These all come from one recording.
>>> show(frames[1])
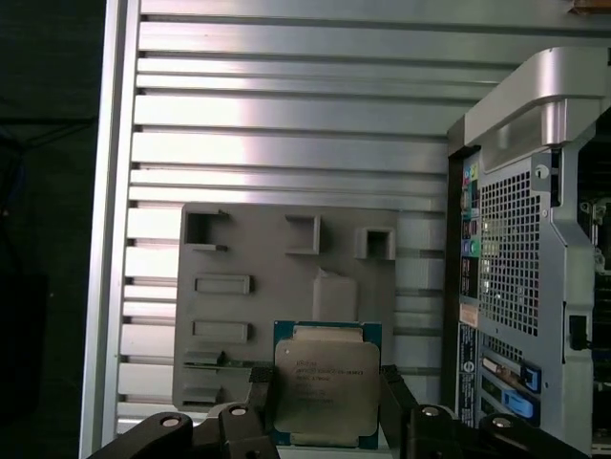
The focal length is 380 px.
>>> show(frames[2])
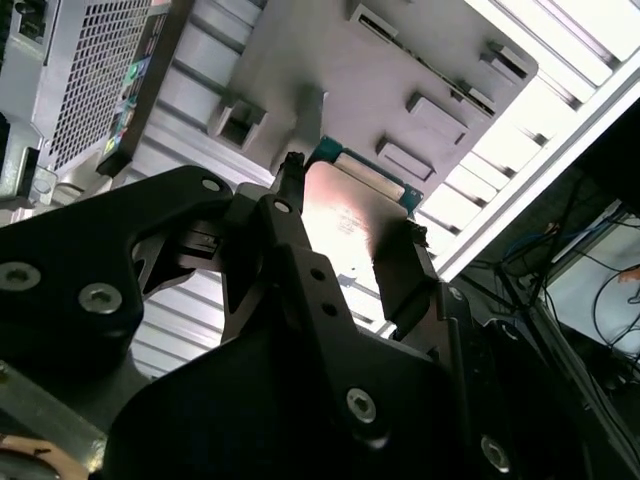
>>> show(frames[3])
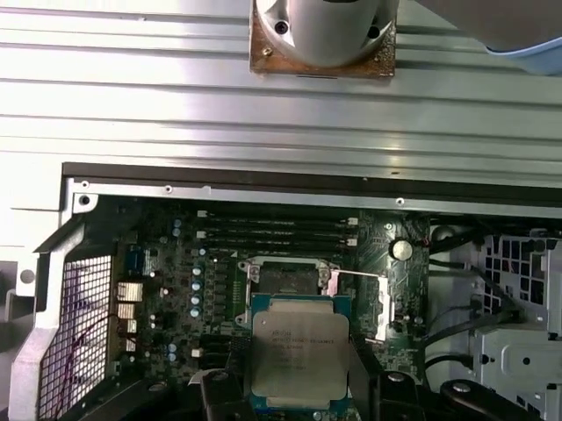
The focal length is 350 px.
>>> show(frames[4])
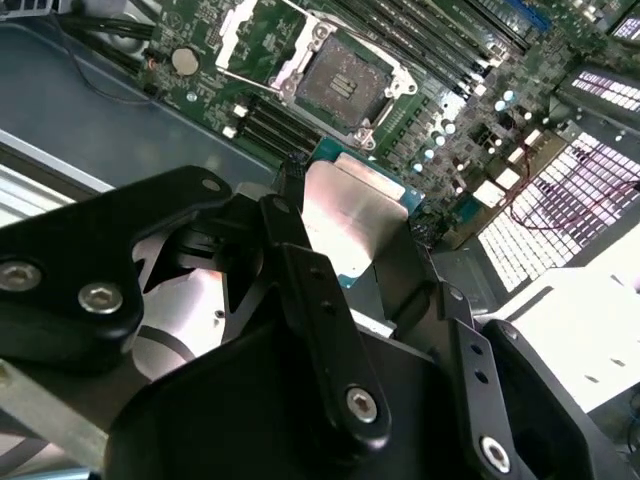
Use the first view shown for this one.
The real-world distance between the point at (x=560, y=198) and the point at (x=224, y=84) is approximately 12.7 inches.
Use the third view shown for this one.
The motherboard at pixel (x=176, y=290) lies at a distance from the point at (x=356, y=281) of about 7.1 inches.
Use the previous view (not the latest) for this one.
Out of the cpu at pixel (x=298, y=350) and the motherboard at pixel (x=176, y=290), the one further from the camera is the motherboard.
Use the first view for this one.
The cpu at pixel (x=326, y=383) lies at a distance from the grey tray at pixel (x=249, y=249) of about 9.6 inches.
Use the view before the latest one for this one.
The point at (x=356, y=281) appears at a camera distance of 13.9 inches.
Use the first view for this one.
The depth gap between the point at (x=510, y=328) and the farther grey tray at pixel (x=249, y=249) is 4.3 inches.
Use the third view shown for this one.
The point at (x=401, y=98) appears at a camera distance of 15.2 inches.
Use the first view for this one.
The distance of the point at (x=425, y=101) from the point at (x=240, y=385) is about 13.6 inches.
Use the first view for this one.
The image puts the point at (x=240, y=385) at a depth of 14.8 inches.
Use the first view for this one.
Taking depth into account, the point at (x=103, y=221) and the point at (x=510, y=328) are 15.2 inches apart.
